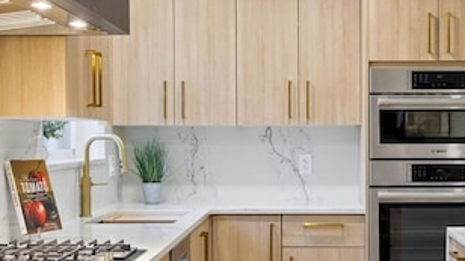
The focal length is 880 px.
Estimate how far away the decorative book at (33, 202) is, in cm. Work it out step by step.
Edge pixels: (22, 159), (41, 233)
Real size ≈ 31.8 cm
Size in pixels = √((41 − 22)² + (233 − 159)²) = 76 px
Distance from the camera = focal length × real size / size in pixels = 880 × 31.8 / 76 = 368.2 cm
